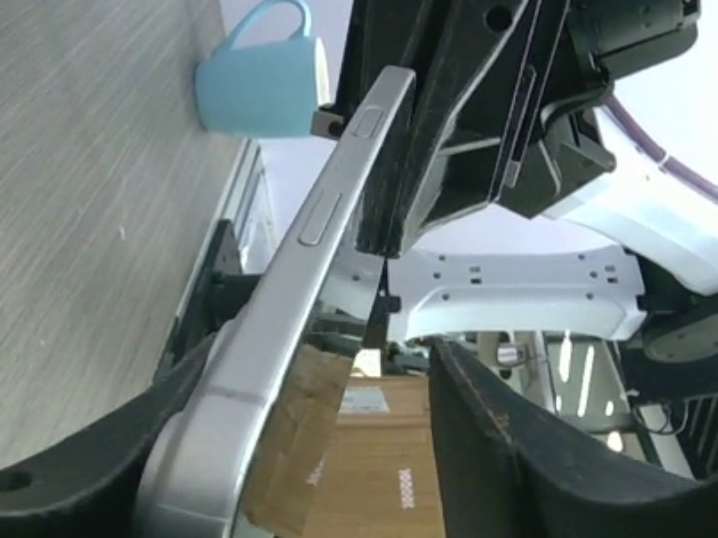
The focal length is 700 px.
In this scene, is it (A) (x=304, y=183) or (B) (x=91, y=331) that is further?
(A) (x=304, y=183)

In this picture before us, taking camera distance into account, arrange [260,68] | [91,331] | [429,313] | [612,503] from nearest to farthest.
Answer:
1. [612,503]
2. [91,331]
3. [429,313]
4. [260,68]

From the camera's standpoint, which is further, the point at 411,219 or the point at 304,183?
the point at 304,183

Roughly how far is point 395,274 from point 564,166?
7.62 inches

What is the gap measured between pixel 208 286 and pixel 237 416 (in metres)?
0.485

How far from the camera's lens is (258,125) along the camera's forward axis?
1.911 feet

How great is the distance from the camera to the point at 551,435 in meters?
0.089

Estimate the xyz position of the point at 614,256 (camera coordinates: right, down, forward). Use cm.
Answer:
(19.7, -1.0, 53.9)

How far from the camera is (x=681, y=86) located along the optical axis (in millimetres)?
749

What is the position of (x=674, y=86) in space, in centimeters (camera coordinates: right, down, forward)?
(34.0, -19.7, 74.9)

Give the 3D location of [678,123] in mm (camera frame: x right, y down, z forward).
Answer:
(355, -162, 775)

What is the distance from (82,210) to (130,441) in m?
0.299

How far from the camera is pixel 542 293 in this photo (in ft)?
1.701

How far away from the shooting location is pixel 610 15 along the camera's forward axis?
0.293 meters

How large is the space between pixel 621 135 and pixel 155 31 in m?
0.319

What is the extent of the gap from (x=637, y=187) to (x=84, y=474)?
382mm

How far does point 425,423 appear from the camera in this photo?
0.773m

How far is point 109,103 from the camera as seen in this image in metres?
0.398

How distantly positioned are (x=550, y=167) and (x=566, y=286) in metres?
0.193

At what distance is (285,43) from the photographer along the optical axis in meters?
0.565

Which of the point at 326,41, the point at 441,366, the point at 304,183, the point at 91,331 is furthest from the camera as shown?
the point at 304,183

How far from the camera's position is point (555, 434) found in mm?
89

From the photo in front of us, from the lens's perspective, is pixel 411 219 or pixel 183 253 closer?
pixel 411 219
